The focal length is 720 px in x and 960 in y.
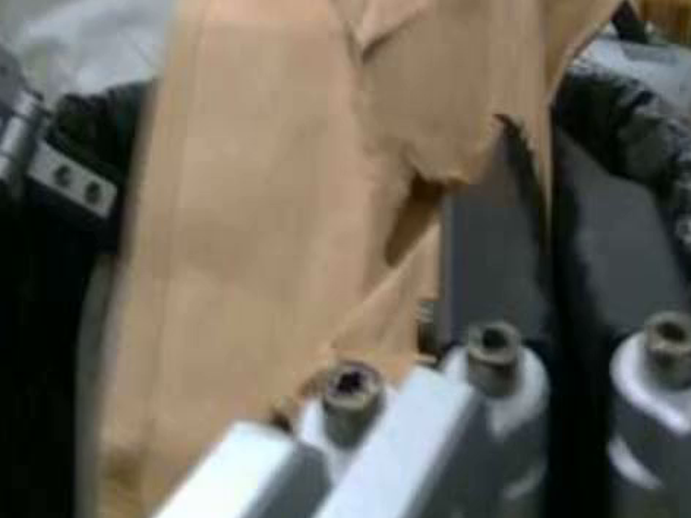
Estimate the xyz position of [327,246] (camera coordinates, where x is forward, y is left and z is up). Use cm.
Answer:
(14.6, 0.3, 0.2)

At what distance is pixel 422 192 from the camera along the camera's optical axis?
14.2 cm

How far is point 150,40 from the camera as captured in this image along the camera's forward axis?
0.44m

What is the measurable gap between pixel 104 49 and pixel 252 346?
1.073ft

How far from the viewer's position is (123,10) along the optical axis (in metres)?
0.44

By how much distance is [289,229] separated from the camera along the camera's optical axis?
0.493 ft

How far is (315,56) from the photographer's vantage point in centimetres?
15.7

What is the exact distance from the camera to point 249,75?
6.35 inches

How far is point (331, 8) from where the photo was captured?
160mm

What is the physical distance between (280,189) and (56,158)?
13.2cm

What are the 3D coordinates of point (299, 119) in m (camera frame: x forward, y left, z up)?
(0.155, 0.009, 0.023)

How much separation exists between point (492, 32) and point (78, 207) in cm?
17.1

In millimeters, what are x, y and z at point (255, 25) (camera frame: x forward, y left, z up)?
(165, 20, 40)

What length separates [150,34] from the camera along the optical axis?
1.433 feet

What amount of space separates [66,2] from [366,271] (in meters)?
0.36

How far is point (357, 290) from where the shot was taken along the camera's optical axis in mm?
141

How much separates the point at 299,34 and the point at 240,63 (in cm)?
1.4
